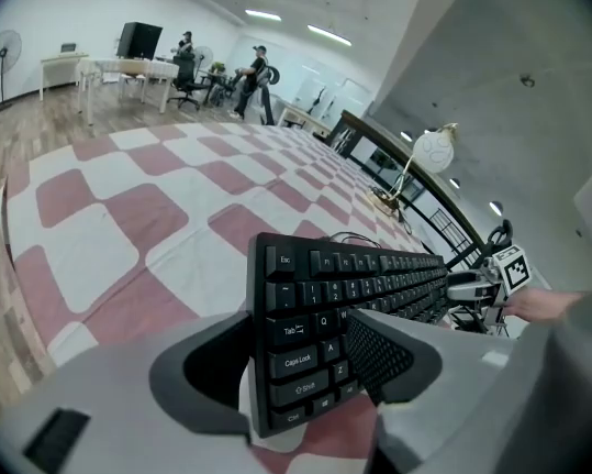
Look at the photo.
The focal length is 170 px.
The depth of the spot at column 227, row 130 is 37.5 cm.
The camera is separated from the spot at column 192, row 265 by 13.7 cm.
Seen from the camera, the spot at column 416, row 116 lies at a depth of 351.9 cm.
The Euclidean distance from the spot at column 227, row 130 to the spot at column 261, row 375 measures 49.2 cm.
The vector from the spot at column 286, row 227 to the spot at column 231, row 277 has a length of 11.3 cm.
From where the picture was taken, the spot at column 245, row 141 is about 37.7 cm away.
